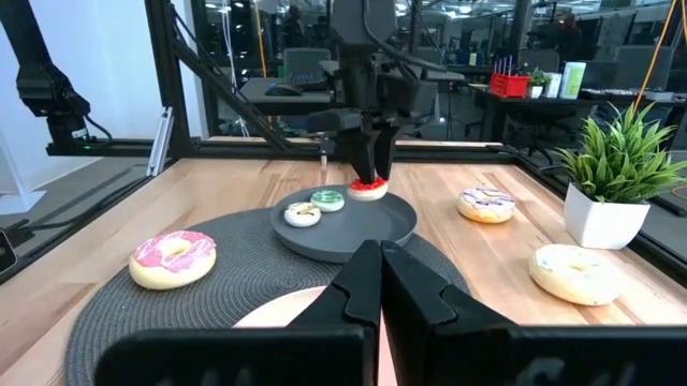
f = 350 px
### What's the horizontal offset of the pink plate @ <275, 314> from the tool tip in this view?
Left by 72 mm

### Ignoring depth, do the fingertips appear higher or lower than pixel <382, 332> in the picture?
Higher

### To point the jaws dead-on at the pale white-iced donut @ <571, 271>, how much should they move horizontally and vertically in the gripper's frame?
Right by 219 mm; down by 145 mm

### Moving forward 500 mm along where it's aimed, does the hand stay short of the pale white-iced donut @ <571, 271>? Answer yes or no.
No

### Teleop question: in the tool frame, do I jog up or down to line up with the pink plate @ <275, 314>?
Down

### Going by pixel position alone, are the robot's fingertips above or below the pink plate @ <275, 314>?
Above

